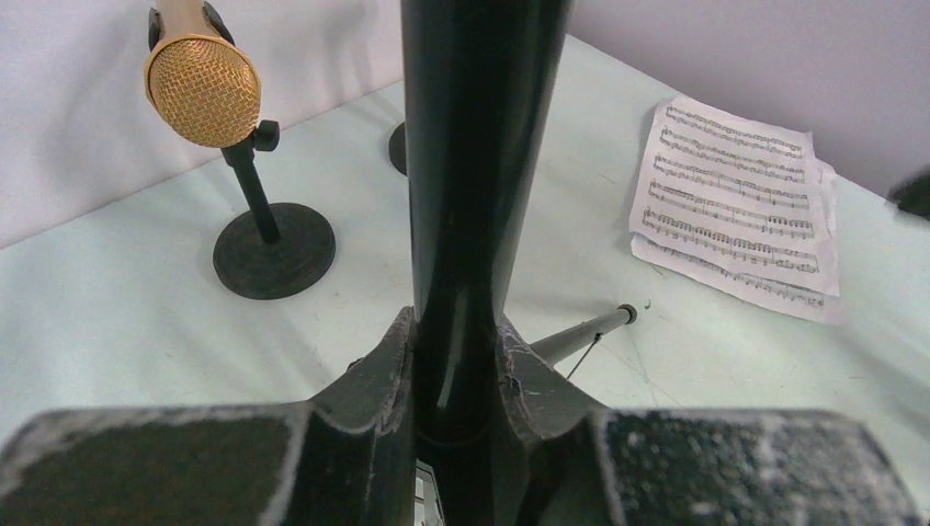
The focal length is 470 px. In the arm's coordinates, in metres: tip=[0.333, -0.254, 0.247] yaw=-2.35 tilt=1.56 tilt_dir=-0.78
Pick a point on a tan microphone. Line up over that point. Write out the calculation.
Tan microphone: at (202, 77)
Spot straight below the gripper: (445, 501)
Offset right in the image ~ -0.116 m
Offset up in the image ~ 0.115 m
Image right, in the arm's axes = (cos(yaw), sin(yaw)) = (cos(-2.35), sin(-2.35)) = (-0.703, -0.711)
Image up, in the arm's axes = (-sin(yaw), cos(yaw)) = (0.711, -0.703)
Move = offset right * image right + offset up * image up = -0.116 * (-0.703, -0.711) + 0.115 * (0.711, -0.703) = (0.163, 0.002) m
Goal = tip + move = (0.333, -0.254) + (0.163, 0.002) = (0.496, -0.252) m
Distance to move = sqrt(0.163**2 + 0.002**2) = 0.163 m
Lined up before moving (within 0.02 m)? 0.163 >= 0.02, so no
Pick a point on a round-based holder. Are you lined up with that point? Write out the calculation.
Round-based holder: at (265, 271)
Spot straight below the gripper: (445, 501)
Offset right in the image ~ -0.170 m
Offset up in the image ~ 0.186 m
Image right, in the arm's axes = (cos(yaw), sin(yaw)) = (cos(-2.35), sin(-2.35)) = (-0.703, -0.711)
Image up, in the arm's axes = (-sin(yaw), cos(yaw)) = (0.711, -0.703)
Move = offset right * image right + offset up * image up = -0.170 * (-0.703, -0.711) + 0.186 * (0.711, -0.703) = (0.252, -0.010) m
Goal = tip + move = (0.333, -0.254) + (0.252, -0.010) = (0.585, -0.264) m
Distance to move = sqrt(0.252**2 + (-0.010)**2) = 0.252 m
Lined up (within 0.02 m)? 0.252 >= 0.02, so no
